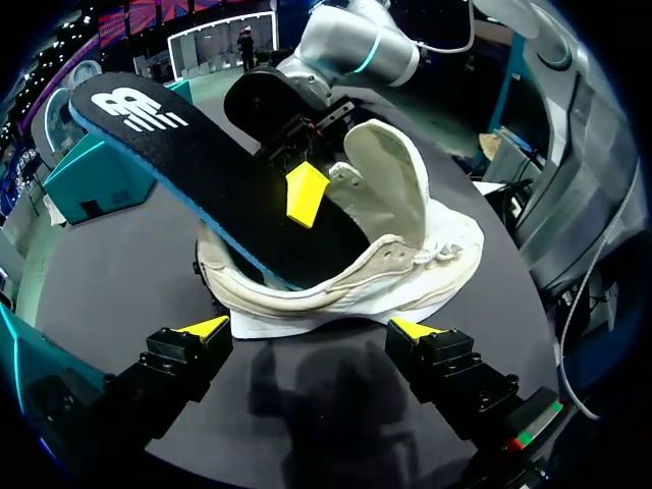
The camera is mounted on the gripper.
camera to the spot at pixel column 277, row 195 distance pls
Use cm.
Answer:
13.2 centimetres
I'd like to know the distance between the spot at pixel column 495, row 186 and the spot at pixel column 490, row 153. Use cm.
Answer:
113.9 centimetres
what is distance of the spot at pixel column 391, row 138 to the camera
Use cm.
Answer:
10.5 centimetres
